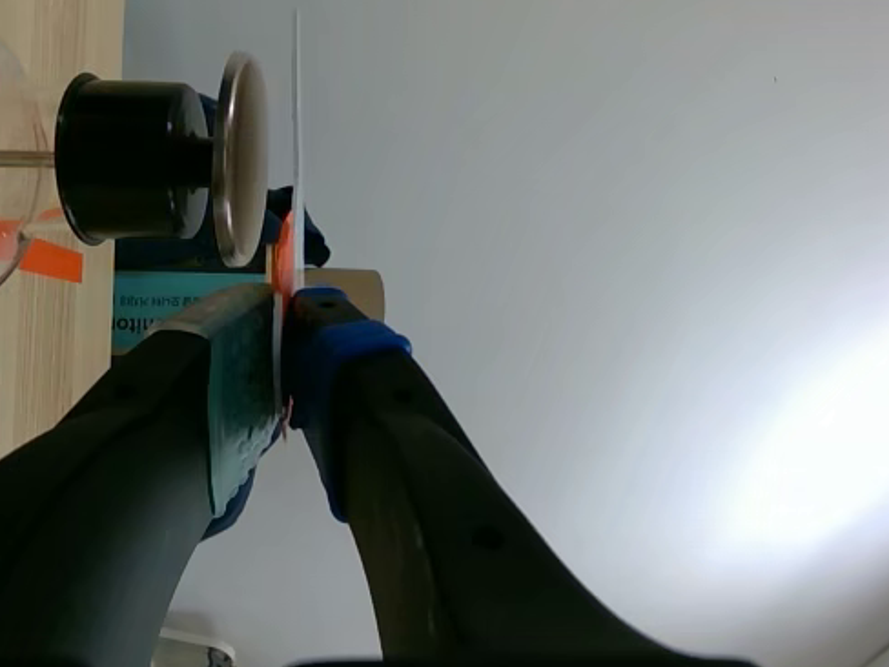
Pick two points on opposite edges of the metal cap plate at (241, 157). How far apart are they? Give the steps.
Actual size: about 4.6 cm
Edges: (239, 53), (239, 266)
Size in pixels = 266 - 53 = 213 px
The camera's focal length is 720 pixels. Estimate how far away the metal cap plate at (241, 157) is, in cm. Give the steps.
Depth = focal length * actual size / size in pixels = 720 * 4.6 / 213 = 15.5 cm
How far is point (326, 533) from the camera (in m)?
1.742
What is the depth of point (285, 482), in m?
1.602
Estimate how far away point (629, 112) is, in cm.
99.2
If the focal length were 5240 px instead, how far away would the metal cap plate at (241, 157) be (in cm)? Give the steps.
Depth = focal length * actual size / size in pixels = 5240 * 4.6 / 213 = 113.2 cm
